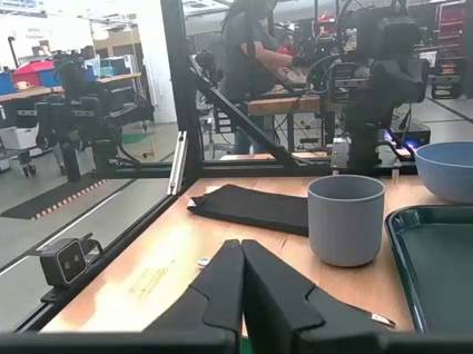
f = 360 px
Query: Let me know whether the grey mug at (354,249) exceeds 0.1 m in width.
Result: Nope
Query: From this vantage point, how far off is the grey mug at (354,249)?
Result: It's roughly 0.40 m from the lens.
